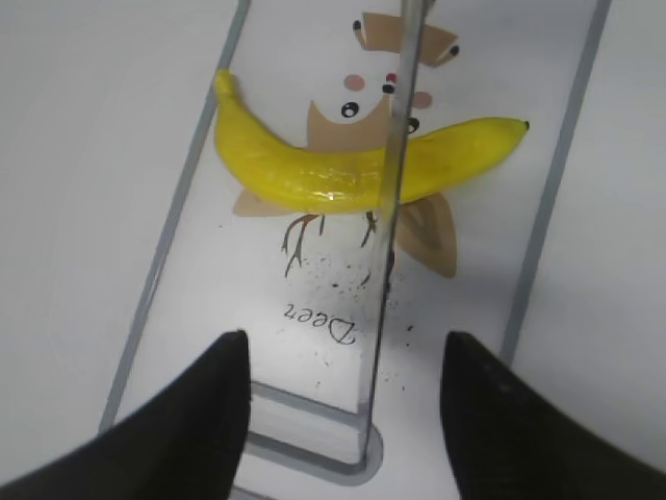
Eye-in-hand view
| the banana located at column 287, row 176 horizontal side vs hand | left |
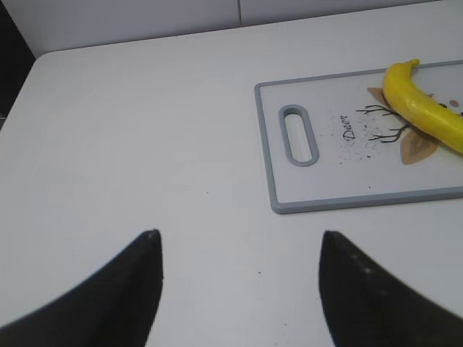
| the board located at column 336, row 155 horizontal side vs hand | right |
